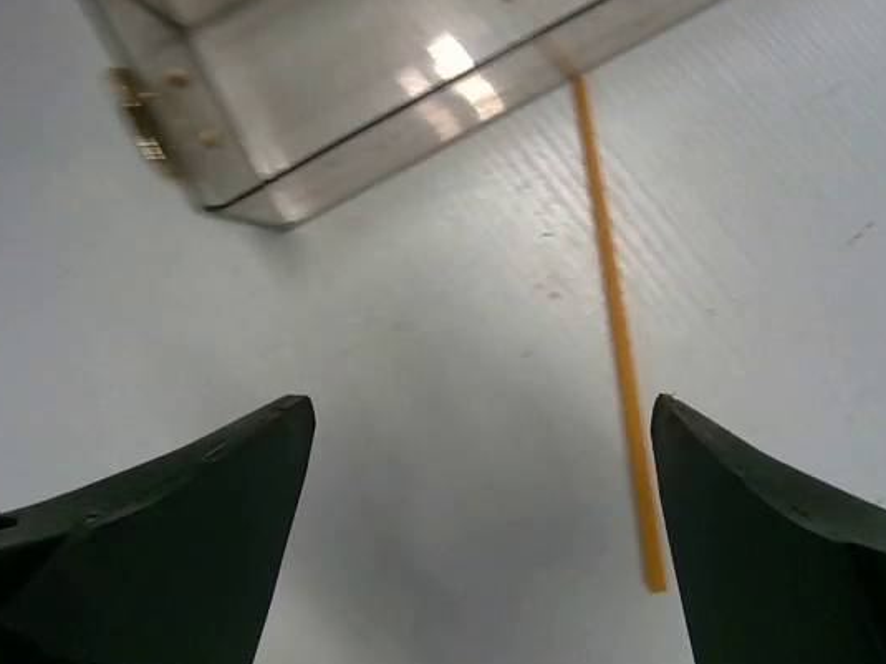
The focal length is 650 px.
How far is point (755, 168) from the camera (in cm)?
23.2
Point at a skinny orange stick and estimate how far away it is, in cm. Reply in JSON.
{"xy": [600, 211], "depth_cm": 23.2}
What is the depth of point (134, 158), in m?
0.231
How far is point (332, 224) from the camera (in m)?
0.233
